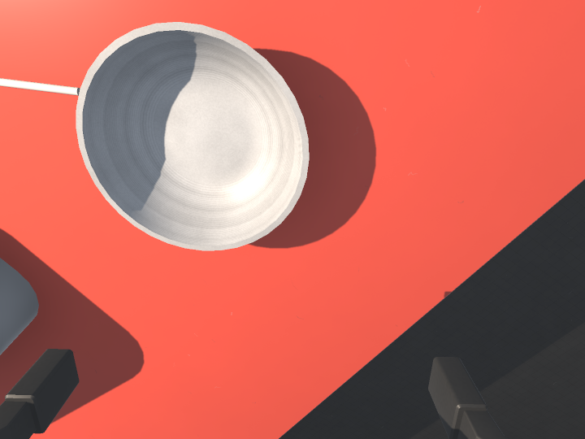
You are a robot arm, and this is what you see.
Depth-wise, the point at x=390, y=397 or the point at x=202, y=69: which comes first? Answer in a sentence.
The point at x=202, y=69 is in front.
dist the point at x=291, y=403 to the point at x=202, y=69 in inches? Tell me briefly.
approx 10.2 in
Depth of the bowl located at x=192, y=136 from the viewer in inches? Answer in a sentence.
Its depth is about 8.3 in.
What is the true 3D distance from the bowl located at x=192, y=136 to the point at x=12, y=223 in inches? Tell me briefly.
Just about 5.6 in.
Find which of the point at x=430, y=369 and the point at x=125, y=418 lies farther from the camera. Answer in a sentence.
That's the point at x=430, y=369.
What is the Euclidean distance between the point at x=430, y=369 and the point at x=125, y=418 in inches? Tell me briefly.
Best guess: 51.8 in.
